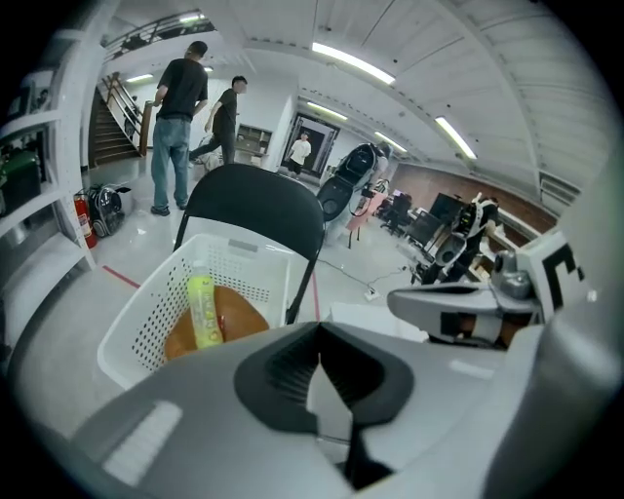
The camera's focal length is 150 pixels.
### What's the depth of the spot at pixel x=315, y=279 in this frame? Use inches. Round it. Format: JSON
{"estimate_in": 51}

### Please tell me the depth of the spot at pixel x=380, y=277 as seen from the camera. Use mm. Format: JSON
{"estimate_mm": 1711}

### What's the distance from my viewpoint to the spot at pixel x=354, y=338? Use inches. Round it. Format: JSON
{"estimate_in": 3}

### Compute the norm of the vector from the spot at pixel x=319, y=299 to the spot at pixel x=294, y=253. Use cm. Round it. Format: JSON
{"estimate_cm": 57}

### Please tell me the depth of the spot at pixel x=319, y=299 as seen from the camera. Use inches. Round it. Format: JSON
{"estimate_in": 43}

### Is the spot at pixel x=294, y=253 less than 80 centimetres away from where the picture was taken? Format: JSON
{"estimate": false}

